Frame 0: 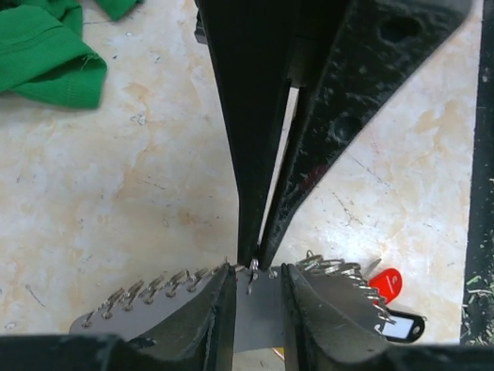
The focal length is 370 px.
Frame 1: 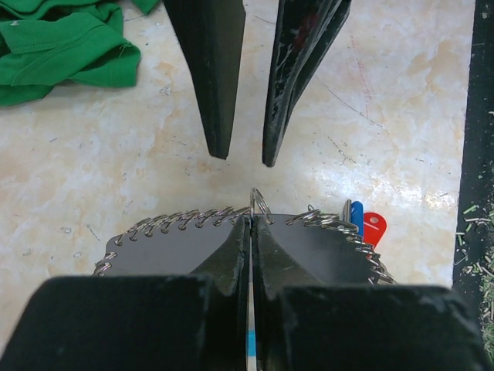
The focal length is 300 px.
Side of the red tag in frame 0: right.
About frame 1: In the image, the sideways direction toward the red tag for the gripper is right.
